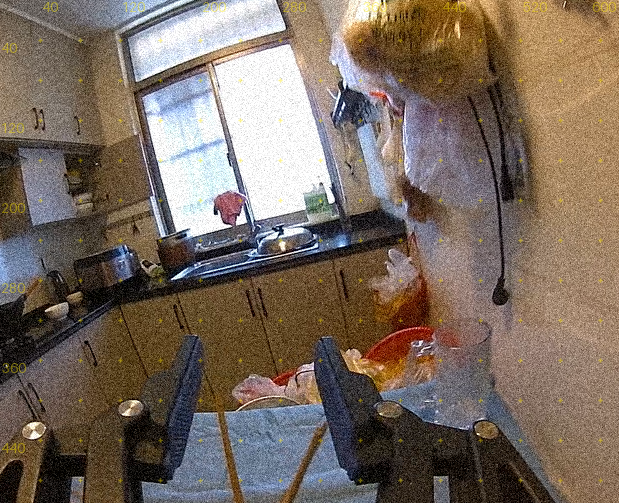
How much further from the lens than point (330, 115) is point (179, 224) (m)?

approximately 0.29 m

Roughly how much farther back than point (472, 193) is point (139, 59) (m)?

approximately 1.31 m

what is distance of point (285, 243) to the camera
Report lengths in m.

approximately 1.60 m

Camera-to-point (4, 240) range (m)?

approximately 1.23 m

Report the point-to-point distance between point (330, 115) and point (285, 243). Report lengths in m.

approximately 0.80 m

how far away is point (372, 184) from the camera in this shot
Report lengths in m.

approximately 1.68 m

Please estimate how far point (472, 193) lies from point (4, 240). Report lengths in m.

approximately 2.02 m

